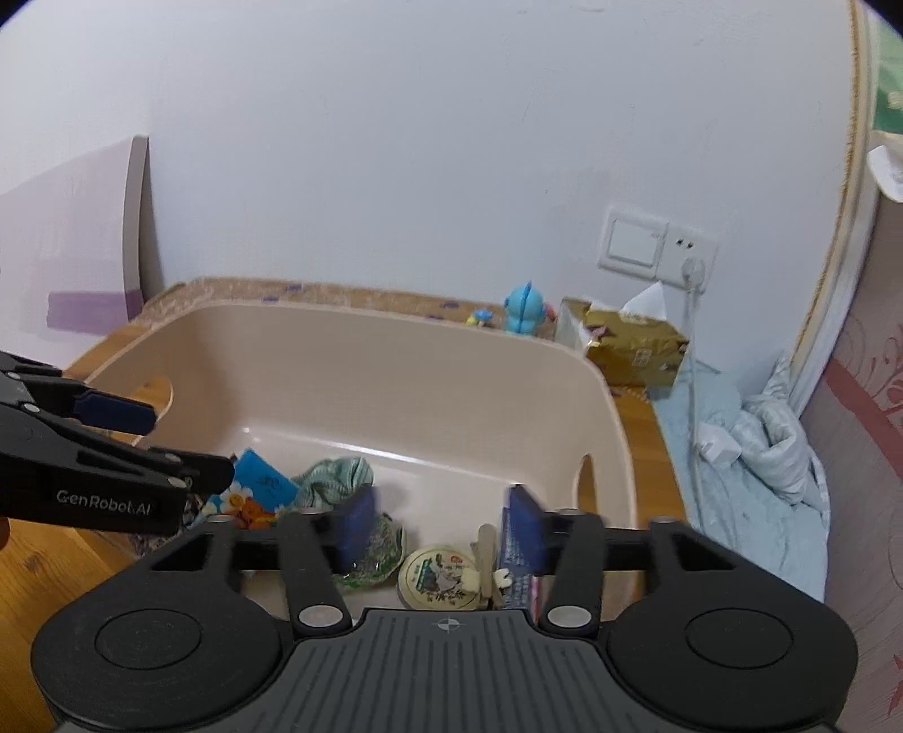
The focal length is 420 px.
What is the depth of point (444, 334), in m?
0.27
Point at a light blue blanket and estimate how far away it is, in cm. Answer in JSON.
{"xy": [735, 510], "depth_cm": 38.1}
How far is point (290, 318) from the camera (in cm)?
28.4
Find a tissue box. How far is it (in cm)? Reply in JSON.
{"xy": [638, 352], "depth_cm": 42.3}
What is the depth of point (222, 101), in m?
0.47
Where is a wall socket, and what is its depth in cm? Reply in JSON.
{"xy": [684, 243], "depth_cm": 49.9}
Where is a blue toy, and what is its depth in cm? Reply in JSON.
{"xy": [525, 306], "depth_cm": 49.6}
